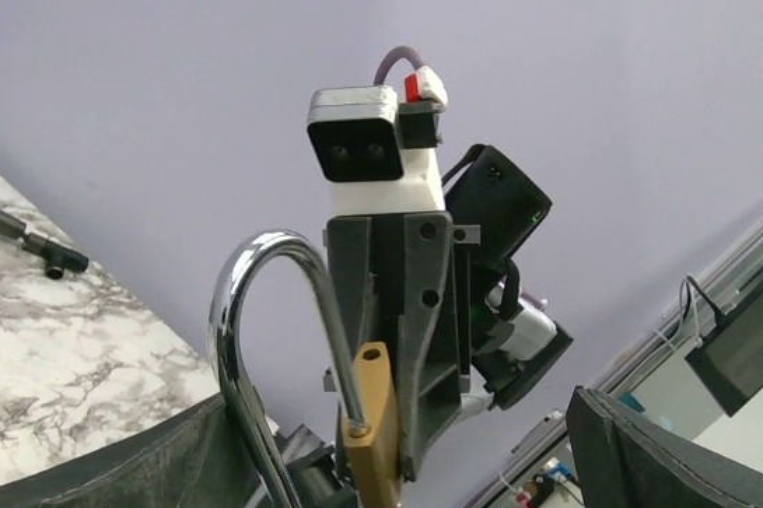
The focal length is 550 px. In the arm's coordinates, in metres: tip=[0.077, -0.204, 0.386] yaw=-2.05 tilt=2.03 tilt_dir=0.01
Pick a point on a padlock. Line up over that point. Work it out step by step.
Padlock: at (368, 437)
Spot straight below the gripper: below the image
Error right in the image ~ 0.004 m
Error up in the image ~ 0.029 m
Image right, in the arm's axes = (cos(yaw), sin(yaw)) = (cos(-2.05), sin(-2.05)) = (-0.461, -0.887)
Image up, in the arm's axes = (-sin(yaw), cos(yaw)) = (0.887, -0.461)
Move = error right * image right + error up * image up = 0.004 * (-0.461, -0.887) + 0.029 * (0.887, -0.461) = (0.024, -0.017) m
New position = tip + move = (0.077, -0.204) + (0.024, -0.017) = (0.101, -0.221) m
Distance to move = sqrt(0.024**2 + (-0.017)**2) = 0.029 m
Lined up already (within 0.02 m)? 0.029 >= 0.02, so no
